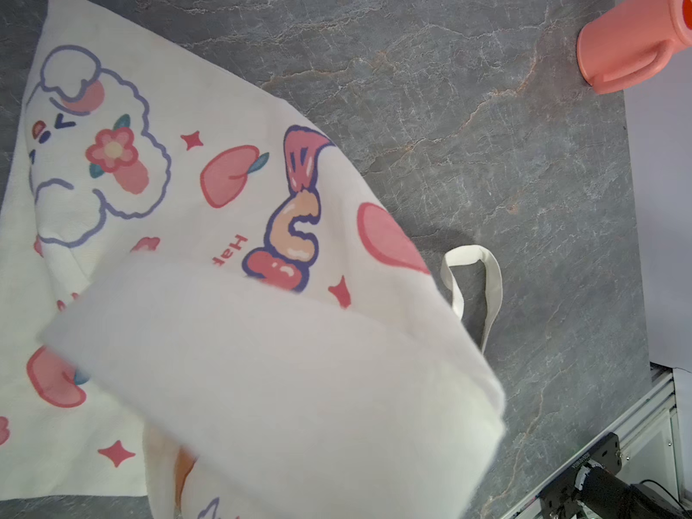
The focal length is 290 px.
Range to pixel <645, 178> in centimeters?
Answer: 47.5 centimeters.
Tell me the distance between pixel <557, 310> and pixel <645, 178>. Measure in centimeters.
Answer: 30.2 centimeters.
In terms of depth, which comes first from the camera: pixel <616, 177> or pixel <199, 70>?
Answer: Pixel <199, 70>.
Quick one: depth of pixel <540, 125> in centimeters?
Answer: 40.7 centimeters.
